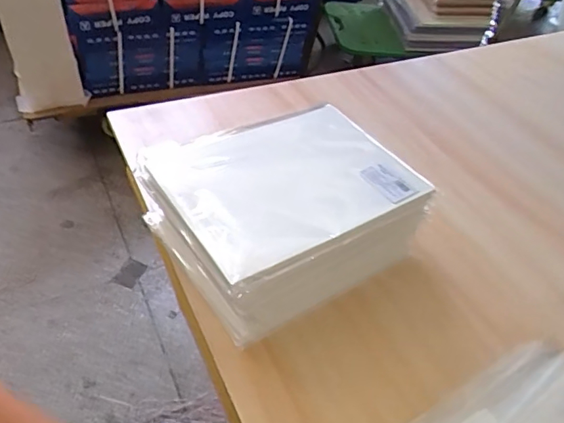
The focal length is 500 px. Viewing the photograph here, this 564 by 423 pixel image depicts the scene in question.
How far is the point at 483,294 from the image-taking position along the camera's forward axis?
61.9cm

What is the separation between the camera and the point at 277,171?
1.813ft

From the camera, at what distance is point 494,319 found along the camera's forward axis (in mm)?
593

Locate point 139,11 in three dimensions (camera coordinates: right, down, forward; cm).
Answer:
(-47.7, -67.0, 168.2)

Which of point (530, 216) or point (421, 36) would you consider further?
point (421, 36)

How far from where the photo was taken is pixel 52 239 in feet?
5.395

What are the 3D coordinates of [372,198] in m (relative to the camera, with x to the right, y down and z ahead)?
(0.097, -0.014, 0.535)

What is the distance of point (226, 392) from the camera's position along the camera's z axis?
493 millimetres

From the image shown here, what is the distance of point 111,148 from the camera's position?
1948 mm

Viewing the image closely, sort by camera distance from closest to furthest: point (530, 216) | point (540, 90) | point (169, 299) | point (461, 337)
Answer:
1. point (461, 337)
2. point (530, 216)
3. point (540, 90)
4. point (169, 299)

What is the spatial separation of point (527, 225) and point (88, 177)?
1563mm

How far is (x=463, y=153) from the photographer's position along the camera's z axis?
0.792 metres

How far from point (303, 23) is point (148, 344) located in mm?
1290

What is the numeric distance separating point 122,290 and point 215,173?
1.108 metres

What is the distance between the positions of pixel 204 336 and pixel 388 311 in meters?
0.207

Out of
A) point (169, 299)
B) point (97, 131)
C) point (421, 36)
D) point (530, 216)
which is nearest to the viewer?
point (530, 216)

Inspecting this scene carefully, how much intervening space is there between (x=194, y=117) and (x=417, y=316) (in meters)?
0.484

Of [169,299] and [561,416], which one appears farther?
[169,299]

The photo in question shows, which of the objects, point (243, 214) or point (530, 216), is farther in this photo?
point (530, 216)

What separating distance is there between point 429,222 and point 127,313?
3.490 feet

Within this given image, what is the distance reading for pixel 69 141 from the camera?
78.08 inches

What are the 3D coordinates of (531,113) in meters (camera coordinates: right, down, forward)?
(0.420, -0.165, 0.844)

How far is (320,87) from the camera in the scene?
91.3cm
